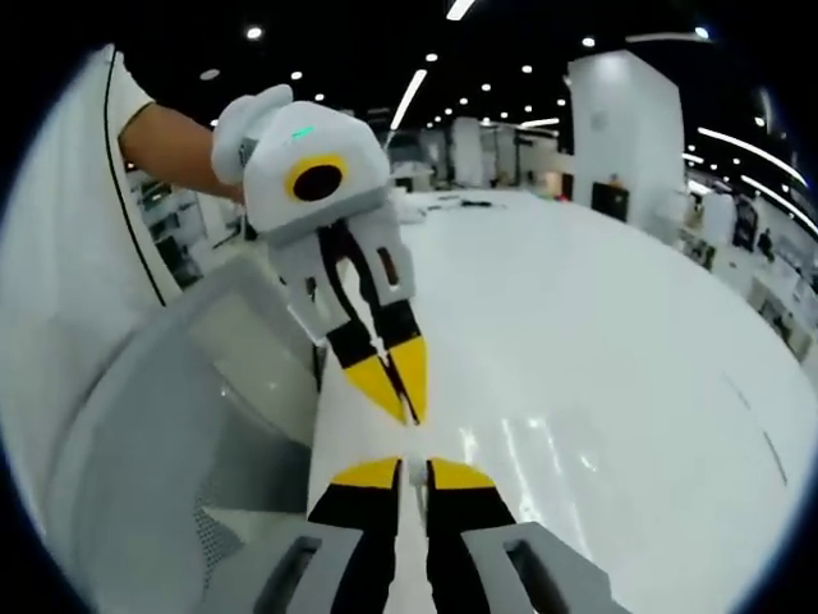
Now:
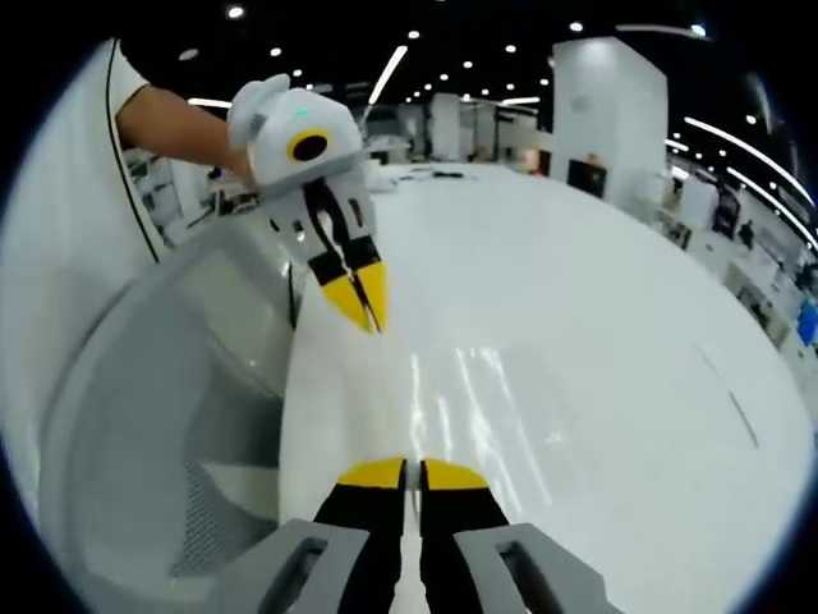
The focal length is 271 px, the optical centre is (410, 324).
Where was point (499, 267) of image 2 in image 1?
[538, 311]
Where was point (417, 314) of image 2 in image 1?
[454, 370]
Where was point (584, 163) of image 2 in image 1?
[607, 185]
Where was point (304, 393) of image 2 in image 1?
[330, 462]
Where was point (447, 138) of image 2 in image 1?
[470, 164]
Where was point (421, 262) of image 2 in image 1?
[455, 306]
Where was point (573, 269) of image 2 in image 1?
[613, 309]
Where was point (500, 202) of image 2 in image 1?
[531, 233]
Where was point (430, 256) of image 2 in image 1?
[464, 298]
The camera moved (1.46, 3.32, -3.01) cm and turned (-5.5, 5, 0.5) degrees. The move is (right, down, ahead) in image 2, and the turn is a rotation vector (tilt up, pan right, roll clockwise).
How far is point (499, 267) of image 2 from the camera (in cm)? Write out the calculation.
Match in image 1: (538, 311)
Lens distortion: too large to triangulate
Depth by eye ≈ 40.2 cm
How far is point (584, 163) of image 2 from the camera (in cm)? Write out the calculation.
Match in image 1: (607, 185)
Lens distortion: too large to triangulate
Depth by eye ≈ 165.2 cm
